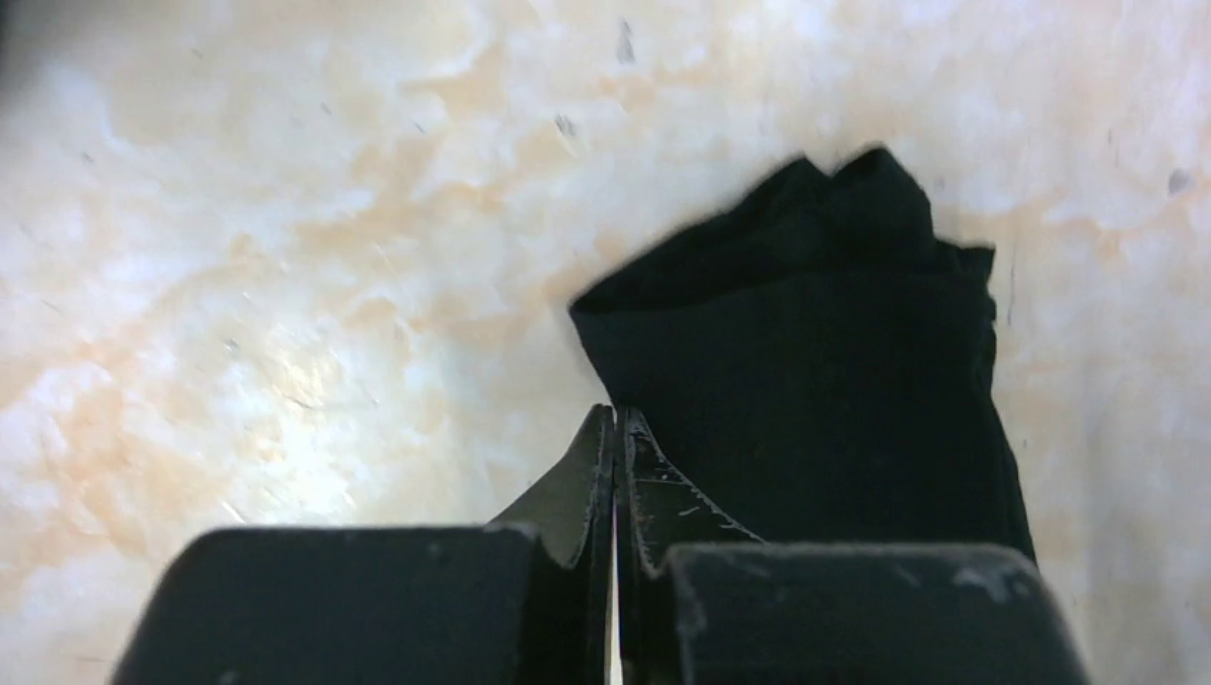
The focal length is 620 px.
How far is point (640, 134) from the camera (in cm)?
15.8
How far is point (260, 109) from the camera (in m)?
0.152
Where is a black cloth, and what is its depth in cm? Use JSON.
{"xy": [793, 341], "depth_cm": 15.9}
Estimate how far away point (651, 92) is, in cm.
15.7
